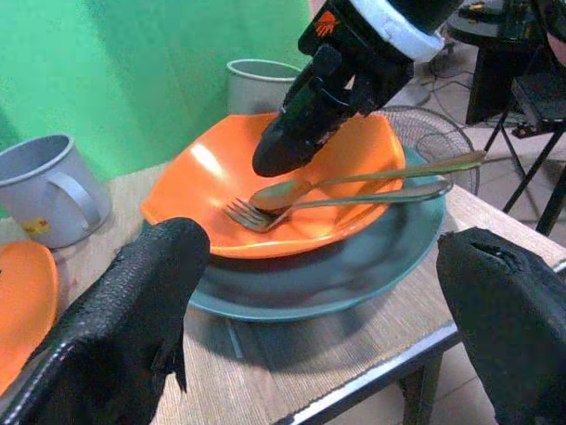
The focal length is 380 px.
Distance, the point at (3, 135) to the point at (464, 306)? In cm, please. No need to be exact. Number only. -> 43
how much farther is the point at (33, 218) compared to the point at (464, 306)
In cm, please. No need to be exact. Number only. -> 22
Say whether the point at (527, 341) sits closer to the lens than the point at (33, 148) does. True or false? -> true
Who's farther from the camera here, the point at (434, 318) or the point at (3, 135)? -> point at (3, 135)
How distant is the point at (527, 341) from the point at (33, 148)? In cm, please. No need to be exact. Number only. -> 40
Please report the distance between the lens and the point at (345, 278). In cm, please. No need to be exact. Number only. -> 25
